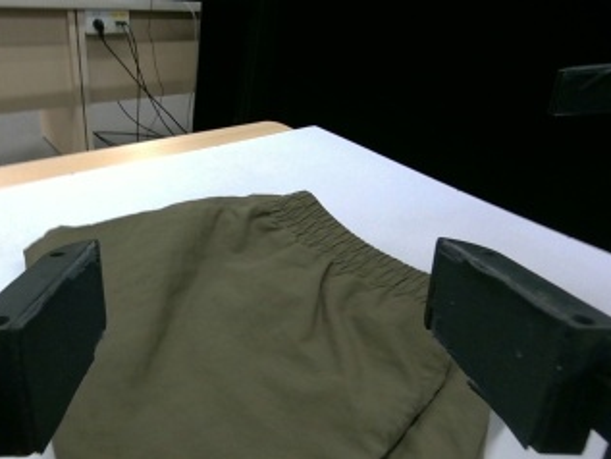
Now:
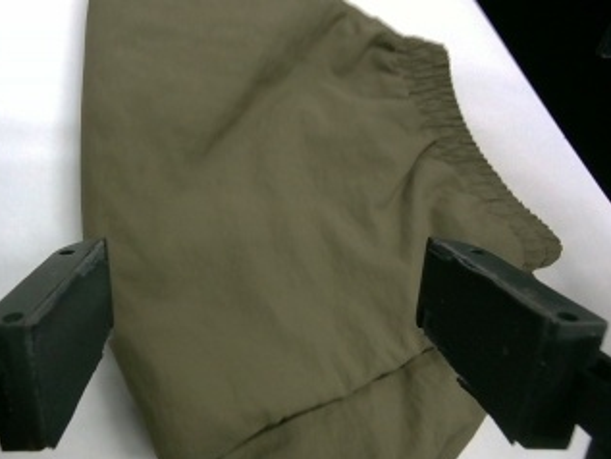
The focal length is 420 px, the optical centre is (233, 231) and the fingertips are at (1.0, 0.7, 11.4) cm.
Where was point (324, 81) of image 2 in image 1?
[228, 263]
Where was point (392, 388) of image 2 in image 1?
out of view
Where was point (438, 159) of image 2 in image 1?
[339, 274]
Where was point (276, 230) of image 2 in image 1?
[225, 404]
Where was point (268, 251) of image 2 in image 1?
[223, 425]
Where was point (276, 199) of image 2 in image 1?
[217, 378]
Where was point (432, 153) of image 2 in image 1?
[333, 272]
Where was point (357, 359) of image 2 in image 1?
out of view
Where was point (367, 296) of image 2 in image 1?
[321, 421]
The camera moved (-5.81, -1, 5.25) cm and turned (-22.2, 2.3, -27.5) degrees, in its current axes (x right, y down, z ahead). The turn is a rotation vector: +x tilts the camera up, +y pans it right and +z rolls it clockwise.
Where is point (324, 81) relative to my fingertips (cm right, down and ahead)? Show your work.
Match in image 1: (228, 263)
Lens distortion: small
With the camera's turn undone = (228, 263) rotated by (22.2, -2.3, 27.5) degrees = (236, 92)
Disparity in x = 236 - 324 = -88 px
Pixels from centre = 236 - 233 = 3 px
Depth = (focal length × move right - pixels from centre × move ahead) / disparity = (420 × (-5.81) - 3 × 5.25) / (-88) = (-2440.2 - 15.75) / (-88) = -2455.95 / (-88) = 27.9 cm
Right of the camera = (x - centre x) × depth / focal length = (324 - 233) × 27.9 / 420 = 6.0 cm
Down from the camera = (y - centre y) × depth / focal length = (81 - 231) × 27.9 / 420 = -10.0 cm
From the fingertips = (right, down, depth) - fingertips = (6.0, -10.0, 27.9) - (1.0, 0.7, 11.4) = (5.0, -10.7, 16.5) cm
Between the fingers? no
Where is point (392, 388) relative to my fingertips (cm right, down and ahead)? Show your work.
Match in image 1: out of view, so can't triangulate
Depth by eye ≈ 18.4 cm
Right of the camera = (x - centre x) × depth / focal length = (392 - 233) × 18.4 / 420 = 7.0 cm
Down from the camera = (y - centre y) × depth / focal length = (388 - 231) × 18.4 / 420 = 6.9 cm
From the fingertips = (right, down, depth) - fingertips = (7.0, 6.9, 18.4) - (1.0, 0.7, 11.4) = (6.0, 6.2, 7.0) cm
Between the fingers? no
